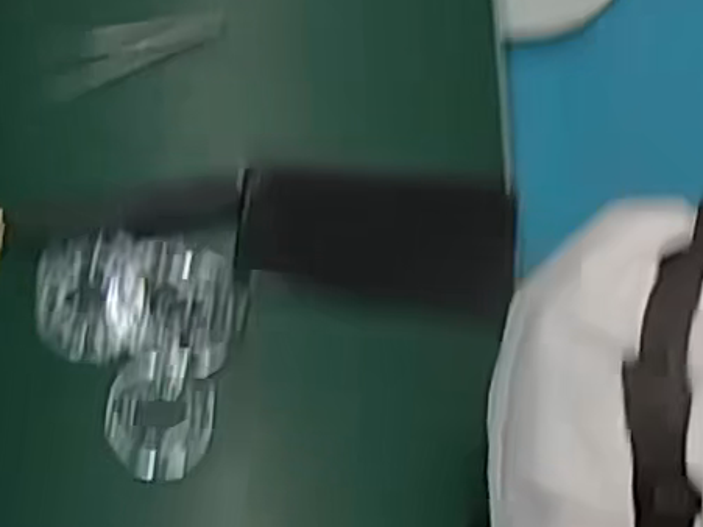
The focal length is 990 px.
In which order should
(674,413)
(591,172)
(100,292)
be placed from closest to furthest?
1. (674,413)
2. (100,292)
3. (591,172)

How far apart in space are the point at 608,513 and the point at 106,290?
318mm

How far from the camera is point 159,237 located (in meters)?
0.56

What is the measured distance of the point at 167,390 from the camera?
551mm

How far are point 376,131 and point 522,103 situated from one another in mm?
701

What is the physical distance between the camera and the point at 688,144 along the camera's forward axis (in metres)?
1.49

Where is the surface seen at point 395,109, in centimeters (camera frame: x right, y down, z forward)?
(3.5, -12.5, 81.7)

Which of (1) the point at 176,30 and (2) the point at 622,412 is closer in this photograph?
(2) the point at 622,412

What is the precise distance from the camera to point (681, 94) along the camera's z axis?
4.919ft

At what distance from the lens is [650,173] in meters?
1.49

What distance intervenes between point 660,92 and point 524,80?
20.3cm

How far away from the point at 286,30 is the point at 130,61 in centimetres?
21.7

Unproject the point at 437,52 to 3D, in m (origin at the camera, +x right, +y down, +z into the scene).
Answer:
(0.067, -0.167, 0.796)

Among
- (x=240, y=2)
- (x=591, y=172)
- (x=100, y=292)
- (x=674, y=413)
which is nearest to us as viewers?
(x=674, y=413)

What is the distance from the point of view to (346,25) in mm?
787

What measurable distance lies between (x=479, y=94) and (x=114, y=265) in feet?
1.23

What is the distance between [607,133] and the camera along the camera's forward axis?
1488mm

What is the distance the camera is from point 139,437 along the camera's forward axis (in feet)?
1.78

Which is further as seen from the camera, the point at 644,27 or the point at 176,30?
the point at 644,27

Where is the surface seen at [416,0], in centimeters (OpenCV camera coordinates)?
(5.0, -20.2, 77.6)

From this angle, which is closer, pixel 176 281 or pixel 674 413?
pixel 674 413

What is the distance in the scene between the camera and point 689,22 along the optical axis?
4.920 feet

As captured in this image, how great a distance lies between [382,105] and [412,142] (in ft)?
0.13
